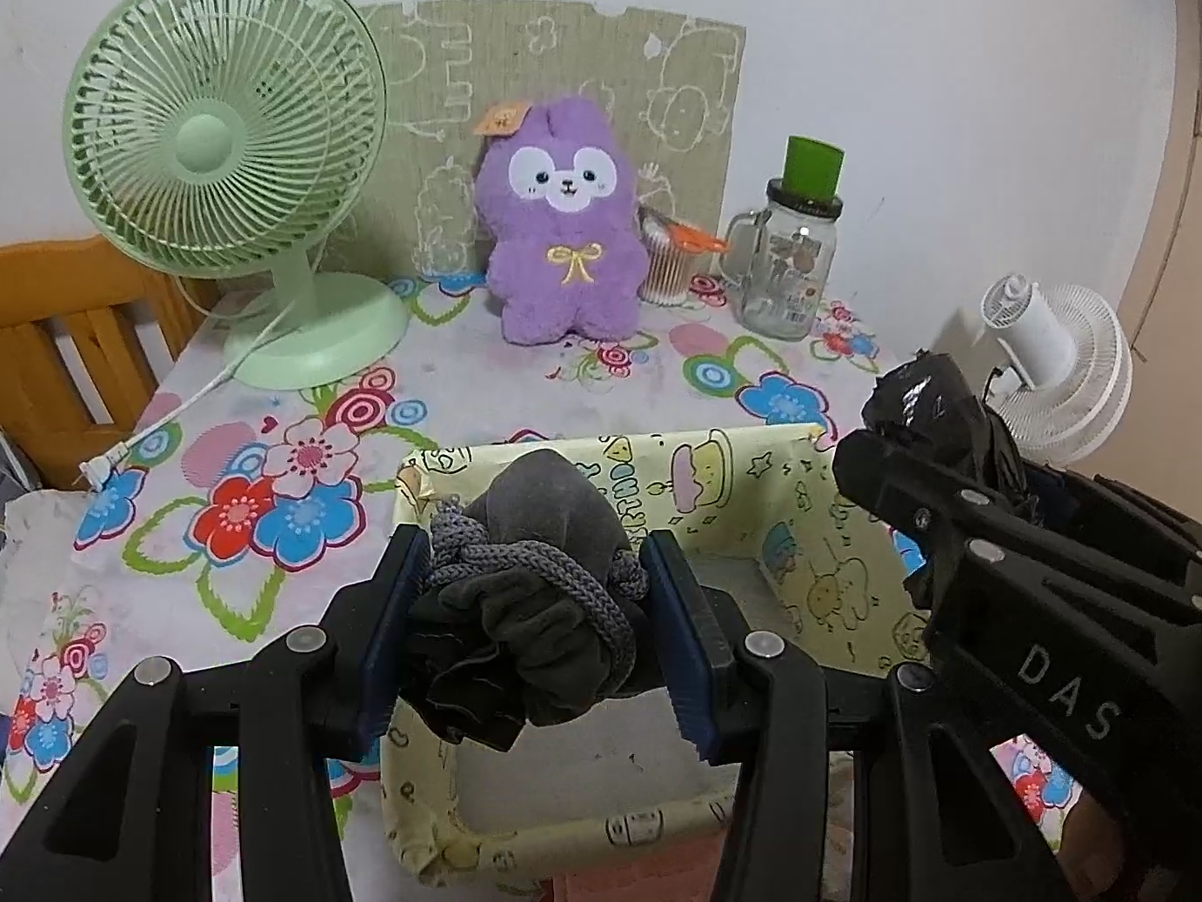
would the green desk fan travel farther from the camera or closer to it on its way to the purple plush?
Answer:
Farther.
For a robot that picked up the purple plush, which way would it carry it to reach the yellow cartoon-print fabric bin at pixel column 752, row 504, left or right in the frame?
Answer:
Right.
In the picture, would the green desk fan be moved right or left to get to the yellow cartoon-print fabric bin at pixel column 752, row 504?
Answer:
Right.
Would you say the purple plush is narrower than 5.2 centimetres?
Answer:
No.
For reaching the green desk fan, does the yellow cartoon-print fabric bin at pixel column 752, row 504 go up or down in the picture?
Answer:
Up.
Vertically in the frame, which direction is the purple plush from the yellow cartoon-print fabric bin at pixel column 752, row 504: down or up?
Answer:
Up.
